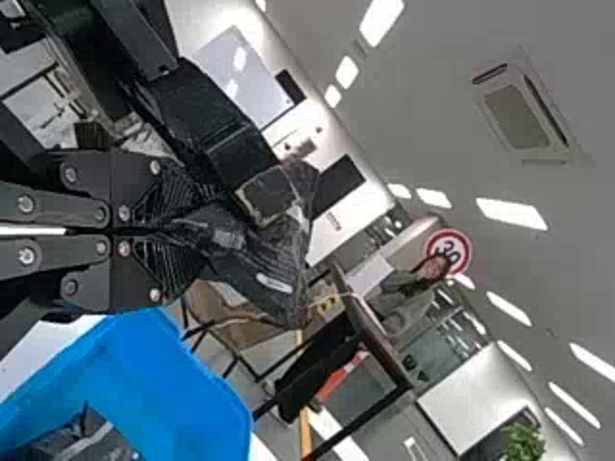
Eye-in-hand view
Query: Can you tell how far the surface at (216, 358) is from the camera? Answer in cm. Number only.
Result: 280.8
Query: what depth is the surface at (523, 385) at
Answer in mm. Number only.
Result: 6429
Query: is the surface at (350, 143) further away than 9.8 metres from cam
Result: no
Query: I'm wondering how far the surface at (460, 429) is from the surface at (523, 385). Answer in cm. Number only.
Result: 125.7
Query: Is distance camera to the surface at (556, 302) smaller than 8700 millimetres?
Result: yes
